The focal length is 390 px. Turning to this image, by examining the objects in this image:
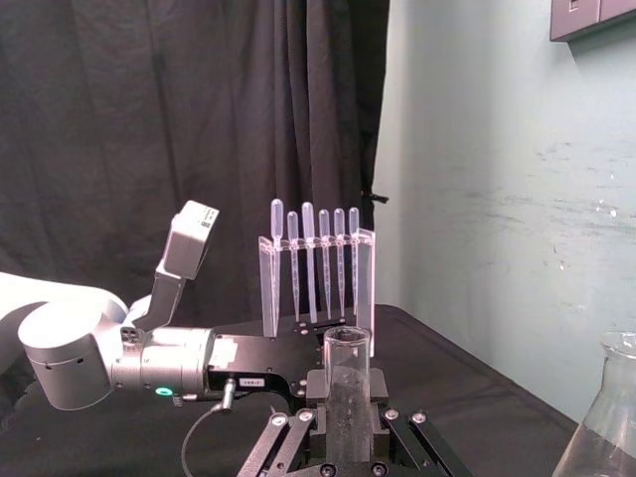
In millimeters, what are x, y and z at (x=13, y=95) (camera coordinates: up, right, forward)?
(378, -790, 999)

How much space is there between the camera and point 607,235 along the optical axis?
643 mm

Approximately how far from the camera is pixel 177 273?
27.5 centimetres

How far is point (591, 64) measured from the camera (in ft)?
2.108

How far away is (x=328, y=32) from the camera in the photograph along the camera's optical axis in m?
0.818

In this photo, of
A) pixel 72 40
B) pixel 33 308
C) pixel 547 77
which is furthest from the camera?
pixel 72 40

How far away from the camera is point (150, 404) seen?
481 millimetres

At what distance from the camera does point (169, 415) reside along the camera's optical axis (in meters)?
0.458

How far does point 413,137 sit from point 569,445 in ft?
3.194

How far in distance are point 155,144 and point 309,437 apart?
1110 millimetres

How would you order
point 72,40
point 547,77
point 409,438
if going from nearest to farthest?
point 409,438, point 547,77, point 72,40

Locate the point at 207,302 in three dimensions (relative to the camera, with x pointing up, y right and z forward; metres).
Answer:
(-0.190, -0.354, 1.232)

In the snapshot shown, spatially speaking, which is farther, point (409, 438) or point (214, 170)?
point (214, 170)

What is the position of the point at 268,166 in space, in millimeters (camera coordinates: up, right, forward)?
(207, -138, 1066)

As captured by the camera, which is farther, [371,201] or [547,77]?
[371,201]

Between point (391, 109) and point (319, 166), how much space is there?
537 millimetres

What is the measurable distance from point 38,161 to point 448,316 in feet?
3.935

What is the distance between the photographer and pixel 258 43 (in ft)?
3.390

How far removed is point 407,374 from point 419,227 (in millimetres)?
706

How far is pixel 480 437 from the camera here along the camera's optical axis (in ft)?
1.342

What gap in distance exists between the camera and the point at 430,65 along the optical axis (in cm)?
105.2

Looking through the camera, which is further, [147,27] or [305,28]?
[147,27]

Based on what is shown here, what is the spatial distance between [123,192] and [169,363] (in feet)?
3.046
